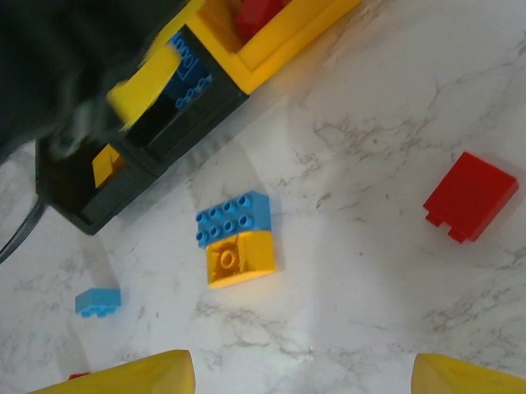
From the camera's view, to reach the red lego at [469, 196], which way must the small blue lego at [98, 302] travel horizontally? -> Right.
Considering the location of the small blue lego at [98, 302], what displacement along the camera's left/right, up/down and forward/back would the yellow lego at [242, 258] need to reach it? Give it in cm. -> Left 16.1 cm / down 5.2 cm / forward 9.9 cm.
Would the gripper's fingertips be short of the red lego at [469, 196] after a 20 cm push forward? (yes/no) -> No.
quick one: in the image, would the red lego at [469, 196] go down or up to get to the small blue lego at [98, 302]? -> Down.
